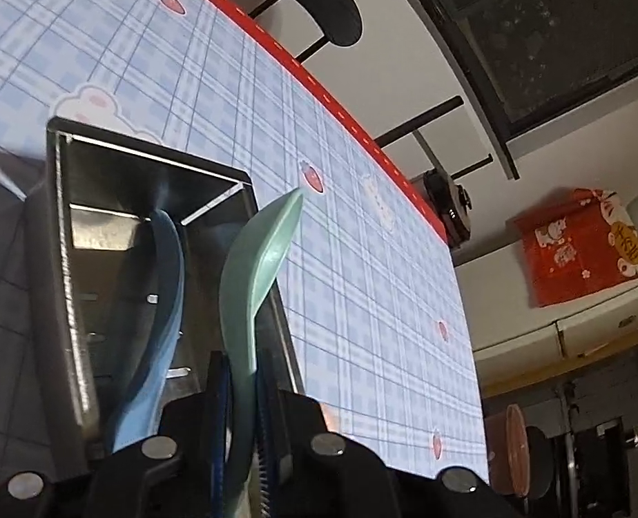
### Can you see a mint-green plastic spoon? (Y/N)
Y.

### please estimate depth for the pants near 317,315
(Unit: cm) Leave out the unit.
Not in frame.

